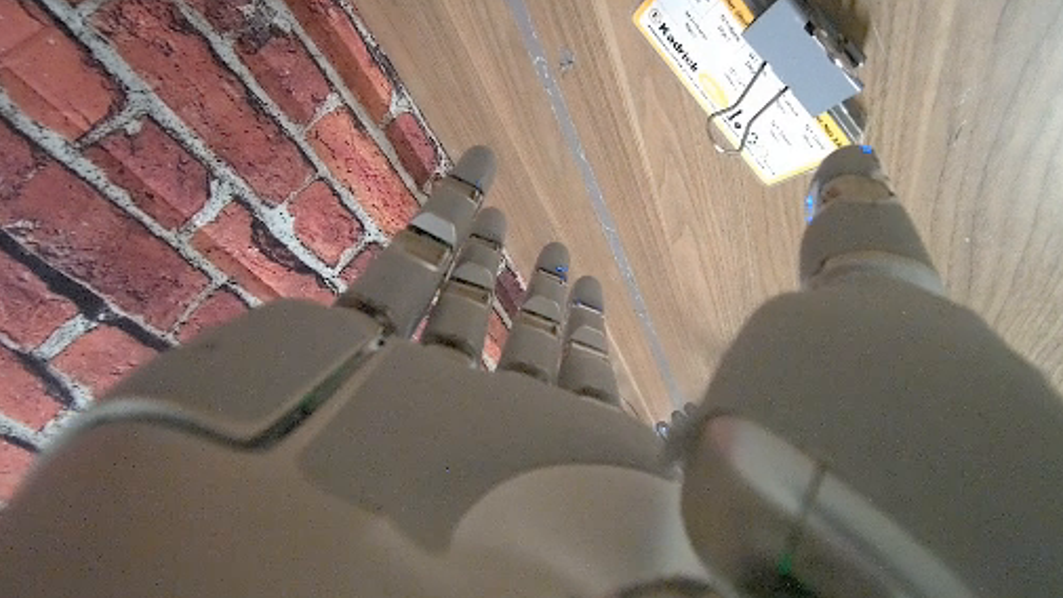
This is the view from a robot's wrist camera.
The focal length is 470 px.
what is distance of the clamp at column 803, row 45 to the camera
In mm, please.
204 mm.
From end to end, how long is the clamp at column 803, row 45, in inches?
2.0 in.
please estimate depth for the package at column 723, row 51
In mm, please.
Looks like 245 mm.
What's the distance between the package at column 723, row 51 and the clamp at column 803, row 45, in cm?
roughly 4.8 cm
